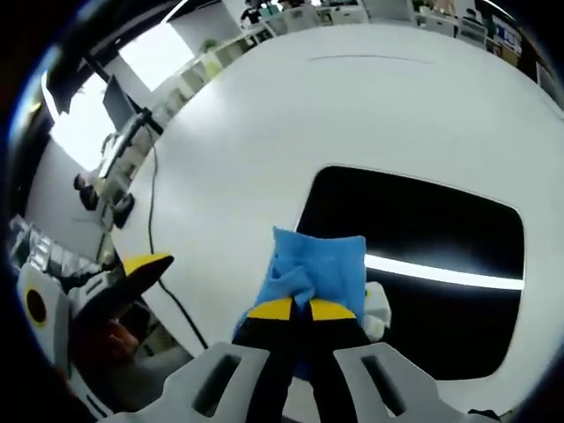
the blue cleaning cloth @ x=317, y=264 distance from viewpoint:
11.2 cm
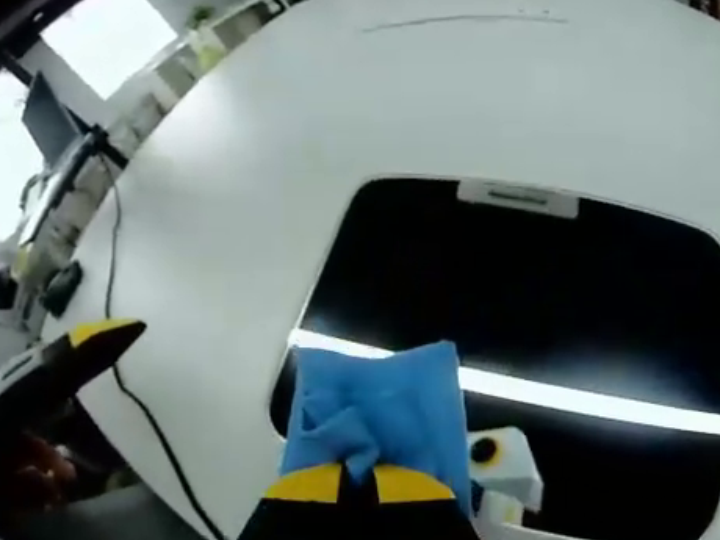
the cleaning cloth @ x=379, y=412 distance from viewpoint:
10.6 cm
